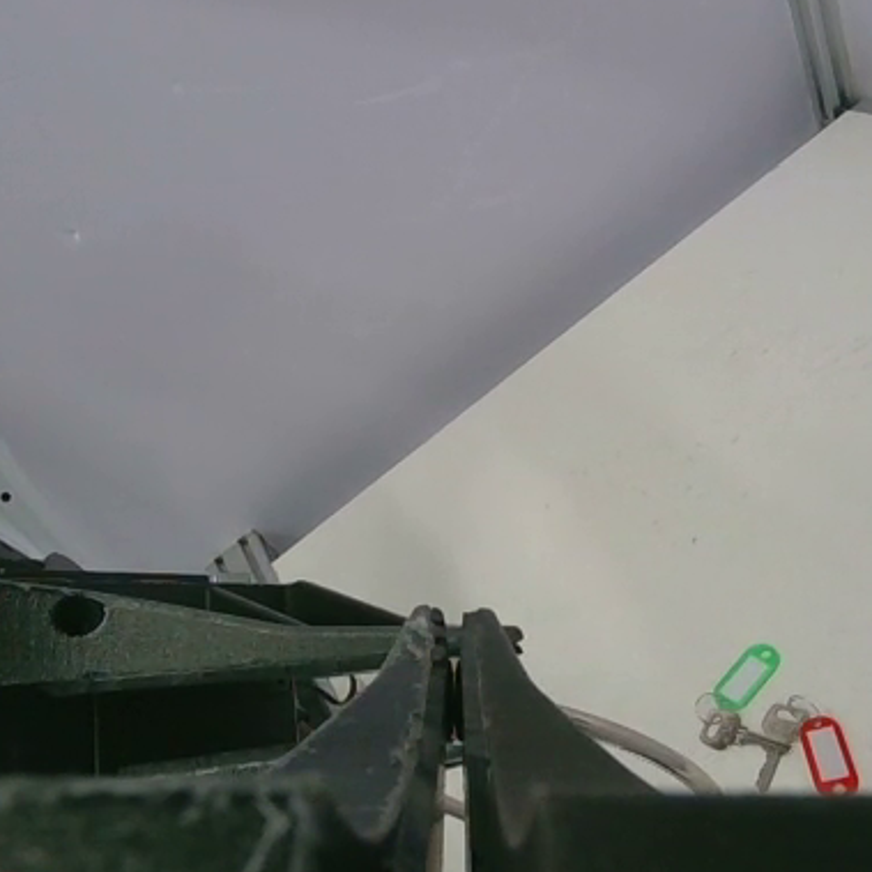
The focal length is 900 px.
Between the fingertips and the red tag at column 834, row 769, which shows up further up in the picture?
the fingertips
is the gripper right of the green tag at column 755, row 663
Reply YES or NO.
NO
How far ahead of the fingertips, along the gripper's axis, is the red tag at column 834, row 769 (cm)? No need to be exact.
12 centimetres
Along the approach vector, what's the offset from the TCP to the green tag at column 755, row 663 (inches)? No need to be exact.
8 inches
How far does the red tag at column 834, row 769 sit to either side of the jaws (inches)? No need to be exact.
8 inches right
